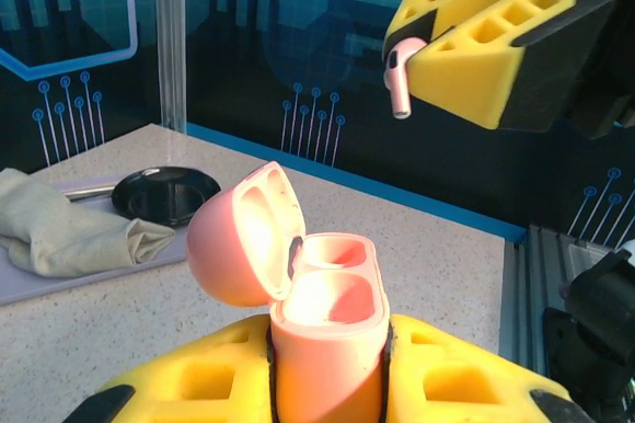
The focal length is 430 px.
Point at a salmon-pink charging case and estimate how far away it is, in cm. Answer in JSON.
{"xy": [252, 254], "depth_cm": 6.6}
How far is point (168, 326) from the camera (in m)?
0.444
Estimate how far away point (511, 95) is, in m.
0.152
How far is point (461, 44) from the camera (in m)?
0.148
